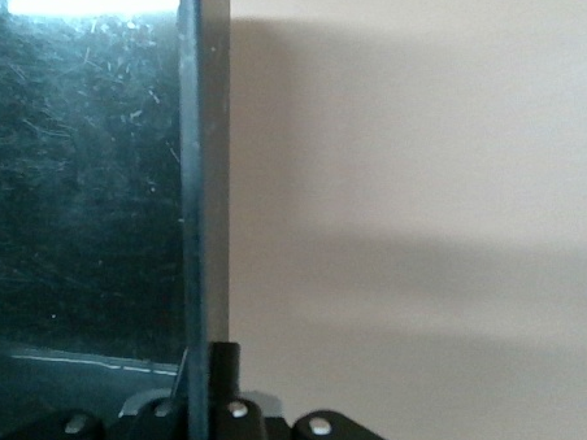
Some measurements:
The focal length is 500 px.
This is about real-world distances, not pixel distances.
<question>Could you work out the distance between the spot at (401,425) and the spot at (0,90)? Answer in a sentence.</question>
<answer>They're about 0.273 metres apart.</answer>
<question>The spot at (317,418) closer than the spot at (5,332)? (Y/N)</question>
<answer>Y.</answer>
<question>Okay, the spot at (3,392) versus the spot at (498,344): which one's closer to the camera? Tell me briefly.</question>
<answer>The spot at (3,392), I think.</answer>
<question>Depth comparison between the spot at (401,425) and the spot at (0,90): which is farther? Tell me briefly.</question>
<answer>The spot at (401,425), by depth.</answer>
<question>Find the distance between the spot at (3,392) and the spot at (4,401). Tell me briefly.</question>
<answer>About 0.004 metres apart.</answer>
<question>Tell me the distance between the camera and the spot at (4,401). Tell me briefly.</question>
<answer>Around 0.213 metres.</answer>
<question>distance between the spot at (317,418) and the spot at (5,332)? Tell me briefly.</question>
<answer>About 0.160 metres, straight-line.</answer>
